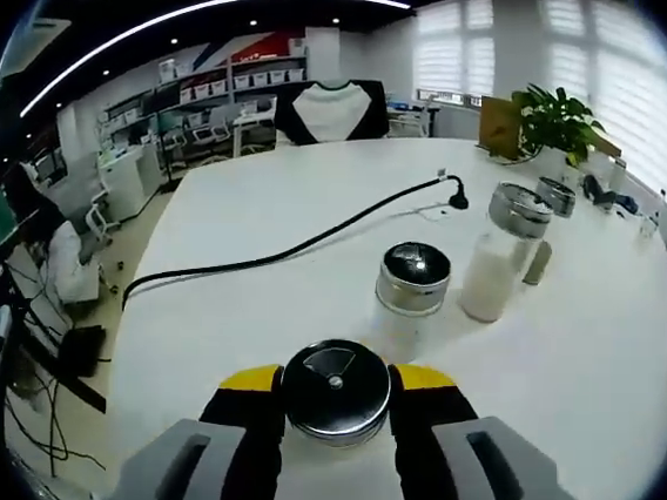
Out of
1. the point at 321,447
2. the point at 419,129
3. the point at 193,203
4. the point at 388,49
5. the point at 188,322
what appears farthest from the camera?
the point at 388,49

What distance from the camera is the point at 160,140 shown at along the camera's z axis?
2.389m

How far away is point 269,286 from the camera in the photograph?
0.252 metres

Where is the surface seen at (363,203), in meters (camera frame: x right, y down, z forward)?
(0.050, -0.077, 0.405)

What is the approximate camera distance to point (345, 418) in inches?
2.84

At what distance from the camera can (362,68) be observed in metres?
3.985

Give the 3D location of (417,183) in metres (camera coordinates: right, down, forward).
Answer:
(0.175, -0.140, 0.484)

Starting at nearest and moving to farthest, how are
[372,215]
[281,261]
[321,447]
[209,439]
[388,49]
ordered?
[209,439]
[321,447]
[281,261]
[372,215]
[388,49]

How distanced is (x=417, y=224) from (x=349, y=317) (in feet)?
0.640

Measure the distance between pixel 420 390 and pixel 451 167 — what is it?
0.662 m

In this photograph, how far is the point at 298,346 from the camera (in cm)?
19.2

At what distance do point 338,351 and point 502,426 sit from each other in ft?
0.228

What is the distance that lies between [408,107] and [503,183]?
3373 mm

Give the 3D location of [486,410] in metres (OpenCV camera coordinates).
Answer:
(0.115, 0.119, 0.129)

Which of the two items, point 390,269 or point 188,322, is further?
point 188,322

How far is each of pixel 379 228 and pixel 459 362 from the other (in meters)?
0.214

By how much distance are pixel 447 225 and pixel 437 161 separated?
1.287 ft

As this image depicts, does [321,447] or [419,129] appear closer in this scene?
[321,447]

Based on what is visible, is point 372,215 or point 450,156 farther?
point 450,156

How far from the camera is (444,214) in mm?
370

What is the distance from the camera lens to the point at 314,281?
0.844 ft

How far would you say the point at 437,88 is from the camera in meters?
2.804

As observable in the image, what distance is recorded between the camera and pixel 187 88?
313.8 centimetres
